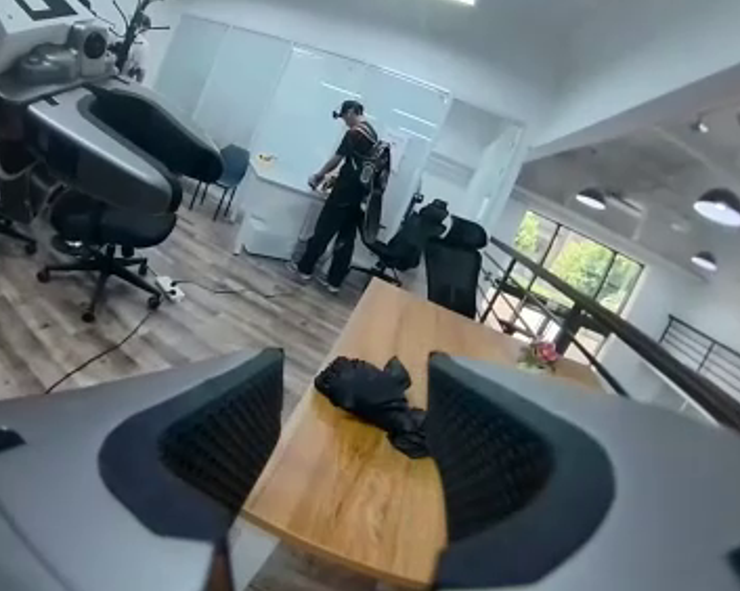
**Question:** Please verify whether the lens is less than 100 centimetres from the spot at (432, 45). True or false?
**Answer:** False.

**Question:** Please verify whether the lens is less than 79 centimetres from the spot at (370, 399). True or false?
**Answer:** True.

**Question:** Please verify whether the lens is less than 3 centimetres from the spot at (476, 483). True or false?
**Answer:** False.

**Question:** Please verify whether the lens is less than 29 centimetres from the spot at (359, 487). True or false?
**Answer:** False.

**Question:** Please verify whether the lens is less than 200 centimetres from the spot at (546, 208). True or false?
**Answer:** False.

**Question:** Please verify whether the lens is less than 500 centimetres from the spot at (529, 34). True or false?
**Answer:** True.

